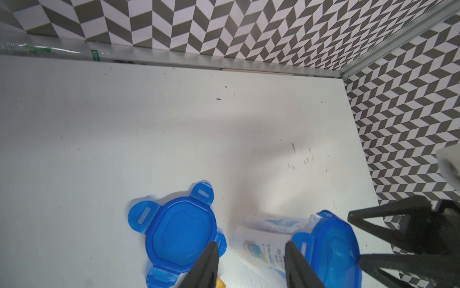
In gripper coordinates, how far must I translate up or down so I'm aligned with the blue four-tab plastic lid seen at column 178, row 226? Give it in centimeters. Go 8.8 centimeters down.
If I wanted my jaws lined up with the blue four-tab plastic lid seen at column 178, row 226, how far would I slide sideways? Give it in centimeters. It's 8.8 centimeters left.
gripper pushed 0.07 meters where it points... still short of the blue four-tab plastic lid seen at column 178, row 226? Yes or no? Yes.
